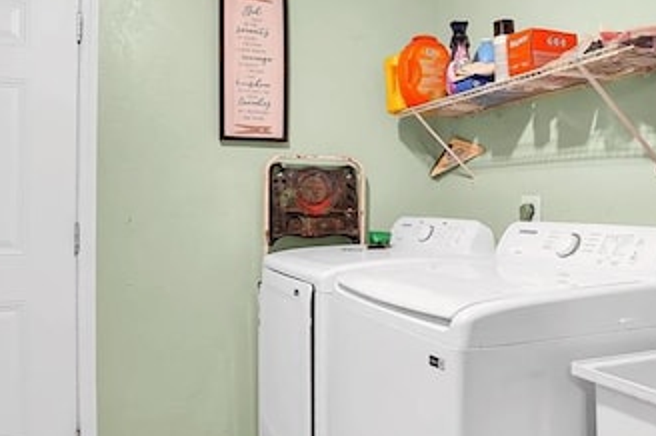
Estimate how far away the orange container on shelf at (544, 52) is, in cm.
188.8
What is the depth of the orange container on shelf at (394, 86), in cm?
261.5
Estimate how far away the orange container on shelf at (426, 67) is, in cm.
248.4
